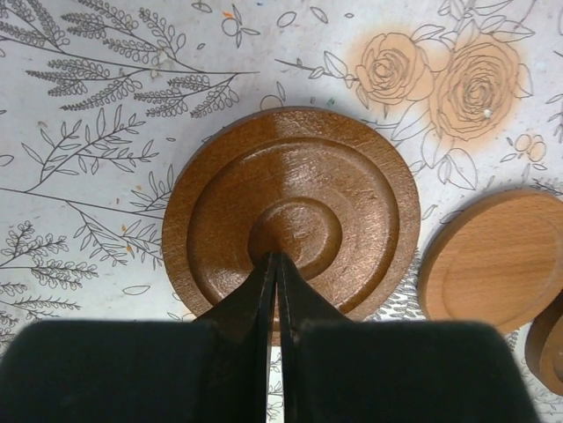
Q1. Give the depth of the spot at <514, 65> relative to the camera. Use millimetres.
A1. 142 millimeters

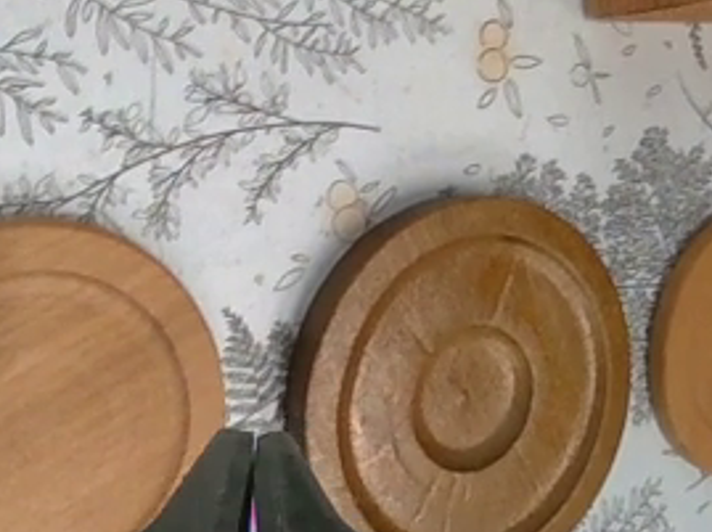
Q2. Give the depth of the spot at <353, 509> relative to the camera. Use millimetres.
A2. 260 millimeters

